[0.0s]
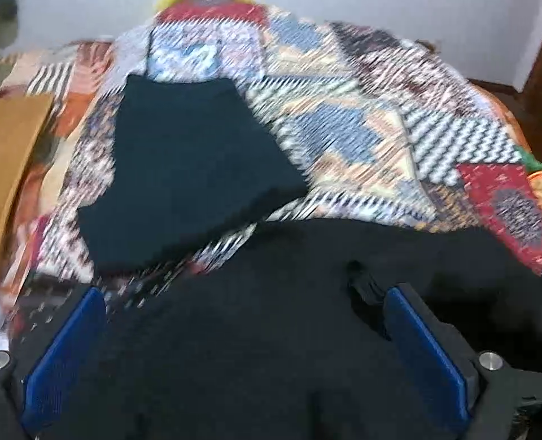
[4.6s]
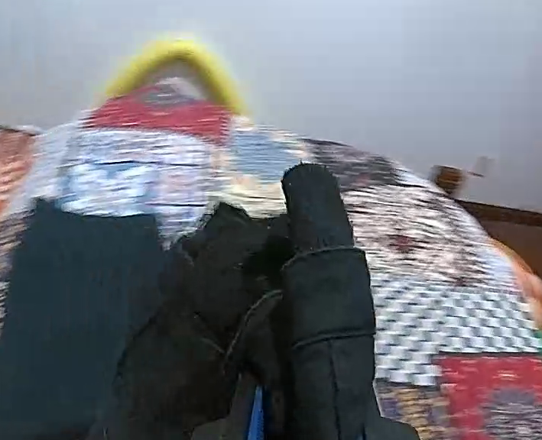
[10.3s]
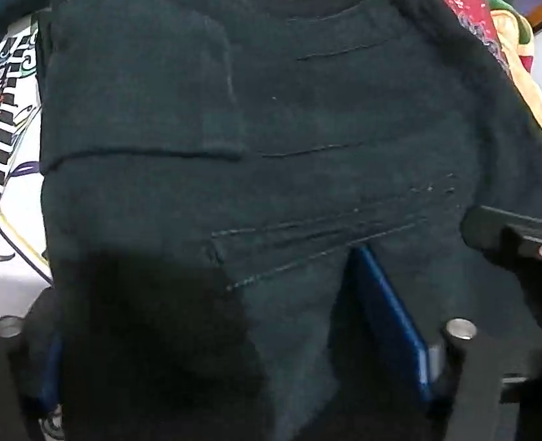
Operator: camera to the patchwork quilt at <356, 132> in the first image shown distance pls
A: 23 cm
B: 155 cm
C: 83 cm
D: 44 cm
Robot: D
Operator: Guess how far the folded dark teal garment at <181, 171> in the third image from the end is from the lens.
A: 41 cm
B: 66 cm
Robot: A
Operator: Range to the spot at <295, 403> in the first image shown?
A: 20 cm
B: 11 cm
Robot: A
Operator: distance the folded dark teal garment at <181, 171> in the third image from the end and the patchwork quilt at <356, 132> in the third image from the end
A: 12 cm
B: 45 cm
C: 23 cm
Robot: C
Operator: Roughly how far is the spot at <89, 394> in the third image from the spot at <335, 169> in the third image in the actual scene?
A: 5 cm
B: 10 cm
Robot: B
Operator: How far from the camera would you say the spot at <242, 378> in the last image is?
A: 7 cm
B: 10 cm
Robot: B
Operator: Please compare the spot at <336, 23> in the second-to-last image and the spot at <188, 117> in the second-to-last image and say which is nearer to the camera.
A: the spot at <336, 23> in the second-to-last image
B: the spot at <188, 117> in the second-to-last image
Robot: B
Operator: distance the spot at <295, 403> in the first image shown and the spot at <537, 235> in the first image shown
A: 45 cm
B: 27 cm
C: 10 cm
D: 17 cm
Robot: A
